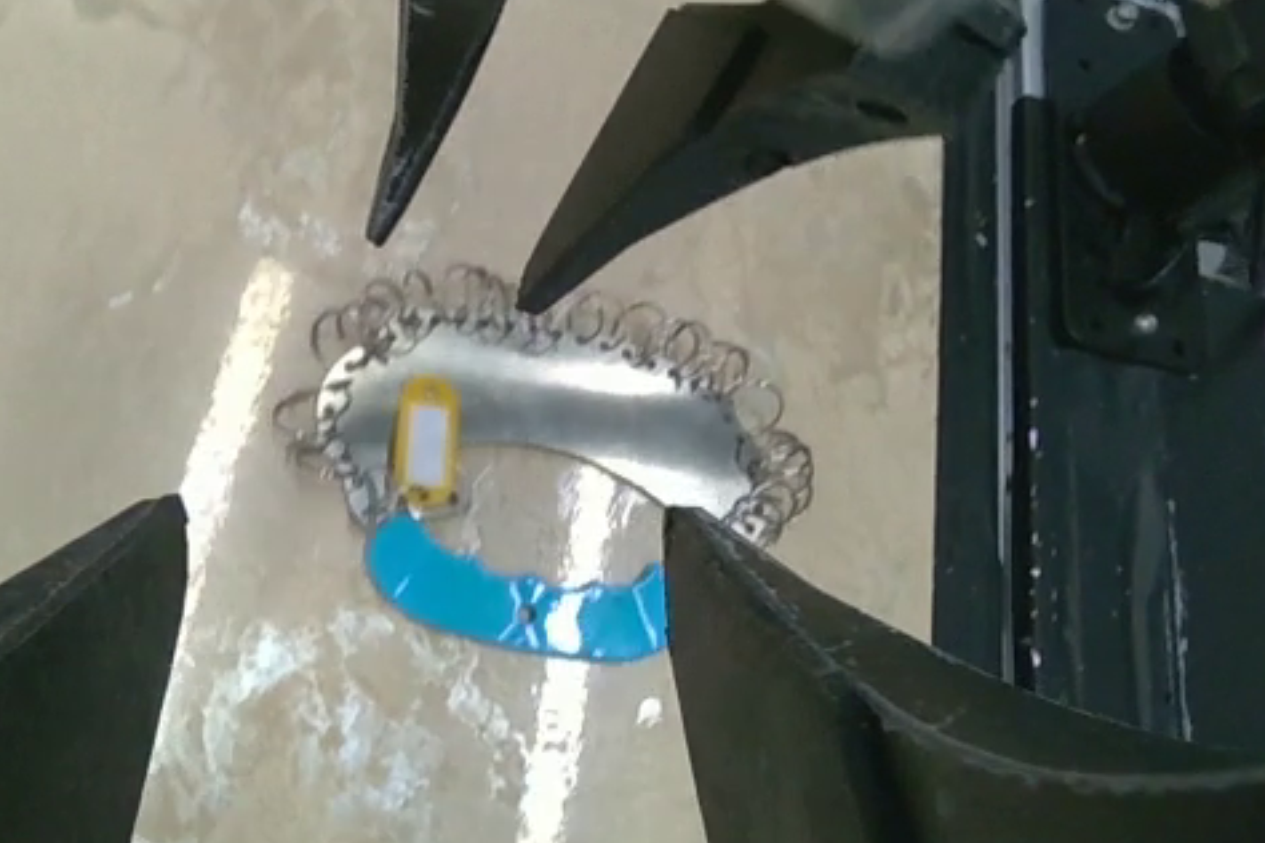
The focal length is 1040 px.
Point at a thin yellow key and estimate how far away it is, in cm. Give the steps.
Position in the image: (428, 414)
Endpoints: (425, 377), (425, 508)
Apparent size = 508 - 377 = 131 px
Actual size: about 4.8 cm
Distance = focal length * actual size / apparent size = 1040 * 4.8 / 131 = 38.1 cm
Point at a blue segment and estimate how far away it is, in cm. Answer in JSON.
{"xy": [596, 625], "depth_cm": 36.7}
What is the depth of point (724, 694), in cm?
11.4
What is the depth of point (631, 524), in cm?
38.4
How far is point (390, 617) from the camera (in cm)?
35.5
